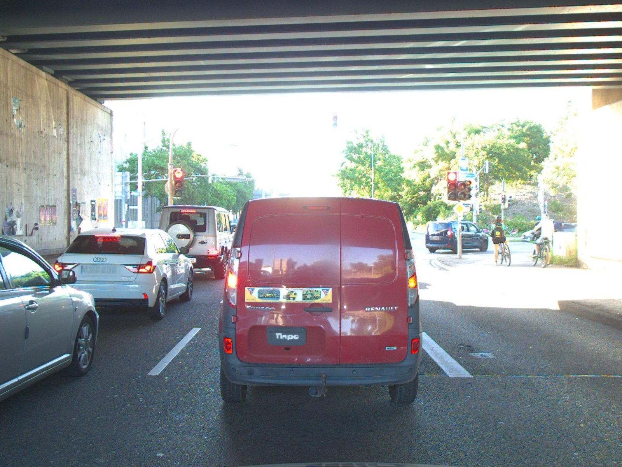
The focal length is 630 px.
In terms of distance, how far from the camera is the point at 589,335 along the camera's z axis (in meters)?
9.18

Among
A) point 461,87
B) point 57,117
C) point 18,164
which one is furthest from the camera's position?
point 461,87

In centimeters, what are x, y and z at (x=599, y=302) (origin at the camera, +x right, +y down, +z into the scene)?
(537, 122, 1158)

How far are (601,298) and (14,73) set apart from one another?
12785mm

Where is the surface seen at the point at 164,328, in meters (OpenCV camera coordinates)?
(-2.20, 1.36, 9.49)

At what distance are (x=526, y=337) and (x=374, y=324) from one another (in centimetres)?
475

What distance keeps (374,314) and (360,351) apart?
30 cm

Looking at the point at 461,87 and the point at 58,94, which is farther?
the point at 461,87

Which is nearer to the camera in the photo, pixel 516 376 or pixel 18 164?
pixel 516 376

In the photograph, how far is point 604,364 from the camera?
710 centimetres

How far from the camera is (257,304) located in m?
5.06

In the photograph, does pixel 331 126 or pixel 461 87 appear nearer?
pixel 461 87

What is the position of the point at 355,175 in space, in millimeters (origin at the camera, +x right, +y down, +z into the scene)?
(5187, -6388, 72200)

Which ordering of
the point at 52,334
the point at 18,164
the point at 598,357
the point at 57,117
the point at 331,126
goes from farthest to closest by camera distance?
the point at 331,126 > the point at 57,117 > the point at 18,164 > the point at 598,357 > the point at 52,334

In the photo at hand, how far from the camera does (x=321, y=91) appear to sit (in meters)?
18.9

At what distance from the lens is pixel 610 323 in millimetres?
10262

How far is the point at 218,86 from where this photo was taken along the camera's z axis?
18.3 m

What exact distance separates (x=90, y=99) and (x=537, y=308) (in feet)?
43.7

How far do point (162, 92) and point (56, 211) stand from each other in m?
5.07

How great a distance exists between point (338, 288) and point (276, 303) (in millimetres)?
517

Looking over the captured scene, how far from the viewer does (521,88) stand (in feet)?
59.8

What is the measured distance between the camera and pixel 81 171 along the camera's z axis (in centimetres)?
1737

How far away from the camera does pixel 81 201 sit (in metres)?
17.4
